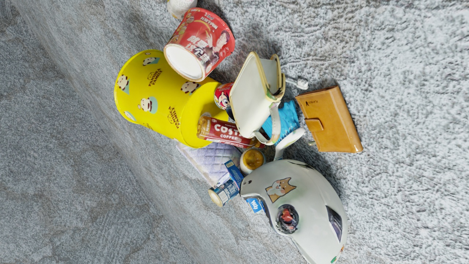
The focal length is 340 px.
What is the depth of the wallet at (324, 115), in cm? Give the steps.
Edge pixels: (316, 90), (342, 152)
Physical size parallel to the image plane ≈ 13.0 cm
Size in the image = √((342 − 316)² + (152 − 90)²) = 67 px
Depth = focal length × physical size / size in the image = 340 × 13.0 / 67 = 66.0 cm
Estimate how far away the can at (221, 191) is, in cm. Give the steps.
Edge pixels: (211, 199), (236, 185)
Physical size parallel to the image plane ≈ 9.7 cm
Size in the image = √((236 − 211)² + (199 − 185)²) = 29 px
Depth = focal length × physical size / size in the image = 340 × 9.7 / 29 = 113.7 cm
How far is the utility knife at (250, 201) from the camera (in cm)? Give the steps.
Edge pixels: (229, 165), (258, 212)
Physical size parallel to the image plane ≈ 17.1 cm
Size in the image = √((258 − 229)² + (212 − 165)²) = 55 px
Depth = focal length × physical size / size in the image = 340 × 17.1 / 55 = 105.7 cm
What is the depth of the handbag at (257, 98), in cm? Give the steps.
Edge pixels: (275, 54), (264, 144)
Physical size parallel to the image plane ≈ 18.1 cm
Size in the image = √((275 − 264)² + (144 − 54)²) = 91 px
Depth = focal length × physical size / size in the image = 340 × 18.1 / 91 = 67.6 cm
